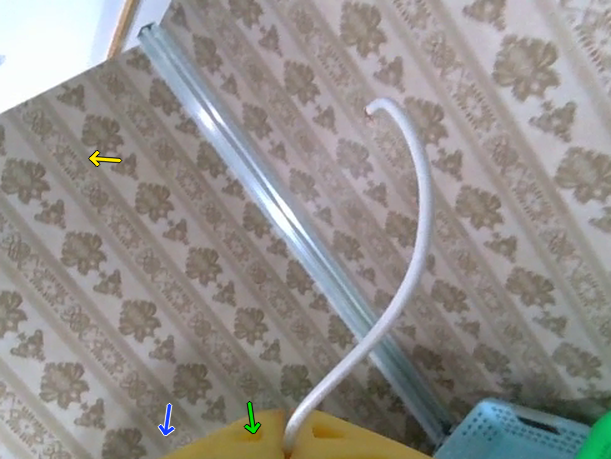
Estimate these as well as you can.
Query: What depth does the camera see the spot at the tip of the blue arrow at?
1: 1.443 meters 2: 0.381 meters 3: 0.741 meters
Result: 3
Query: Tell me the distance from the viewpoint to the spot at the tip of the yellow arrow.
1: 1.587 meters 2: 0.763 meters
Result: 2
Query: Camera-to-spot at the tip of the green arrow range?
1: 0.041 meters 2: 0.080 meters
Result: 2
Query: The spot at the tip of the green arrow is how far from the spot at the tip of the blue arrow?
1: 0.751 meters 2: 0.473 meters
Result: 1
